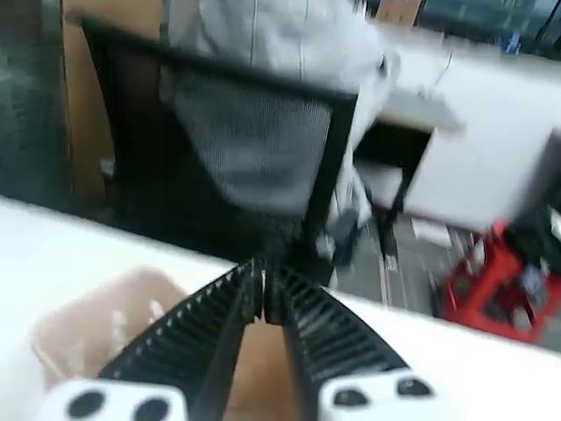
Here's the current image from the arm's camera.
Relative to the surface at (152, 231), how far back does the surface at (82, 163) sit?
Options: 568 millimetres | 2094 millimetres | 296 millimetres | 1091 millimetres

296 millimetres

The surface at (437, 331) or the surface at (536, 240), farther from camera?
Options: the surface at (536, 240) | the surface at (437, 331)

the surface at (536, 240)

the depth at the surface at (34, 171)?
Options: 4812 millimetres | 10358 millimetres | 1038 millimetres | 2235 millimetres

1038 millimetres

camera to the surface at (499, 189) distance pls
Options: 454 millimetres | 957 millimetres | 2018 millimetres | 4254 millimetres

2018 millimetres

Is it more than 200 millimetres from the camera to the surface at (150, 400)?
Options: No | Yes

No

